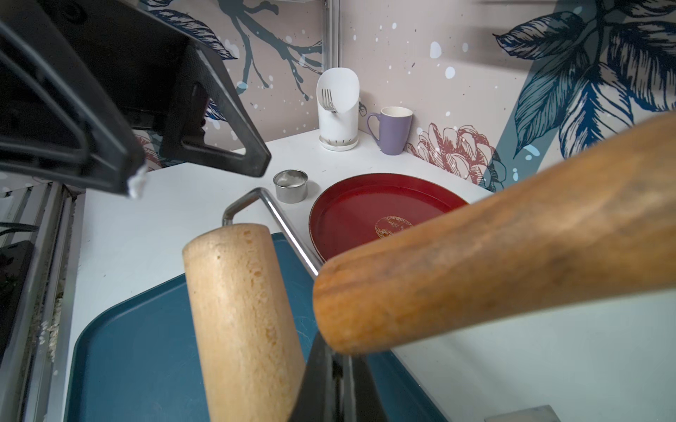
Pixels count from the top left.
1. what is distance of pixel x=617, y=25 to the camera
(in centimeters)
Somewhere near 34.6 cm.
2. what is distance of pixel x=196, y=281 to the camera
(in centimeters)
Somewhere near 9.9 cm.
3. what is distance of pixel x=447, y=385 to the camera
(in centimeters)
Somewhere near 24.7 cm.
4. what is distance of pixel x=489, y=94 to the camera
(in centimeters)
Somewhere near 49.6 cm.
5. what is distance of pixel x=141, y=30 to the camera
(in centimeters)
Somewhere near 11.8 cm.
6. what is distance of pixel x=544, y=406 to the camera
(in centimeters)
Somewhere near 23.4 cm.
